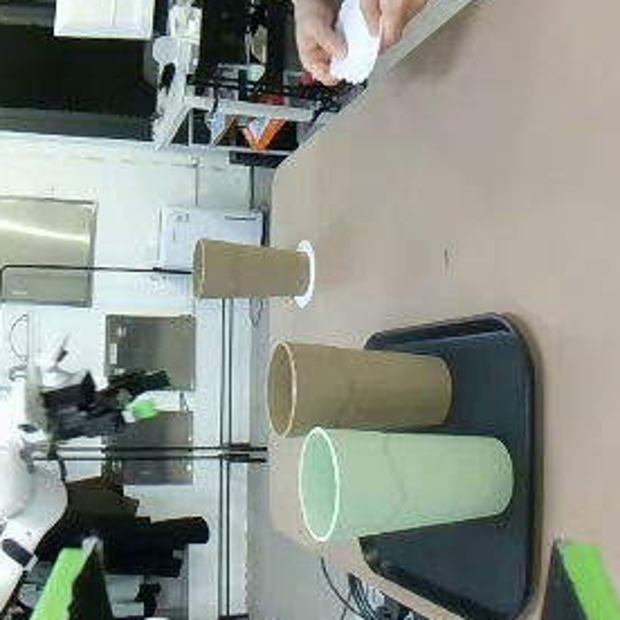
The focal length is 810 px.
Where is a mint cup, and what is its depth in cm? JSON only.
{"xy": [365, 481], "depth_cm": 58.1}
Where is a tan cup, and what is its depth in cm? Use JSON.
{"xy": [320, 385], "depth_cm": 68.3}
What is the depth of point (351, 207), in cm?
99.6
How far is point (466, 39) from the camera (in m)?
0.721
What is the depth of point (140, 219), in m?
4.616
